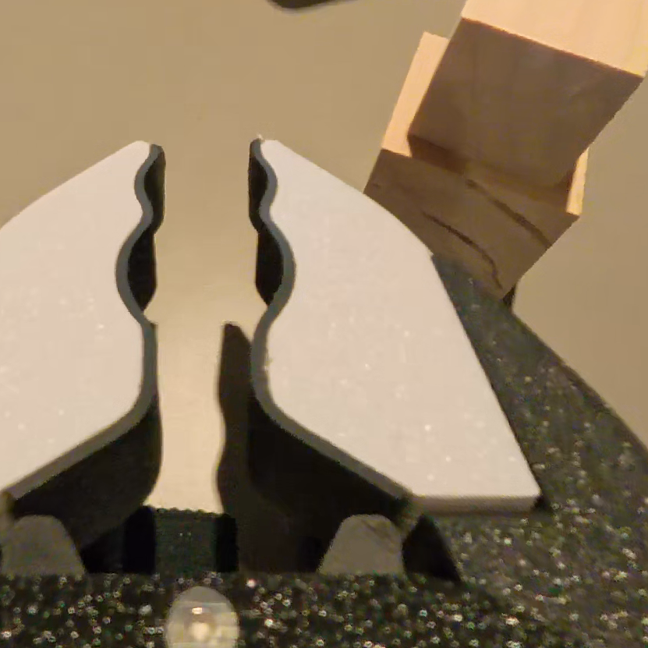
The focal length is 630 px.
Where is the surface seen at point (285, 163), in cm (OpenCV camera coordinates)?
(-0.8, -3.1, 11.6)

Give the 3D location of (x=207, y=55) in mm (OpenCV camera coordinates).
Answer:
(-46, -106, 231)

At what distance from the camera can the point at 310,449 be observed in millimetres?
73

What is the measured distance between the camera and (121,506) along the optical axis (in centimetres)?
7.7

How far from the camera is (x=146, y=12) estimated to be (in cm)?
23.5

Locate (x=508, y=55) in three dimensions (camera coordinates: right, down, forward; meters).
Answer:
(0.038, -0.058, 0.136)

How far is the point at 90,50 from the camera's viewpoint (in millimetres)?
221

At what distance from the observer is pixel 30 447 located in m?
0.07

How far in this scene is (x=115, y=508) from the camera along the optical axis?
0.252 feet

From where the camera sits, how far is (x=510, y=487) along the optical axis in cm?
7.4

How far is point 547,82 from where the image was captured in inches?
5.47

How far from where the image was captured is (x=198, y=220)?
0.20 metres
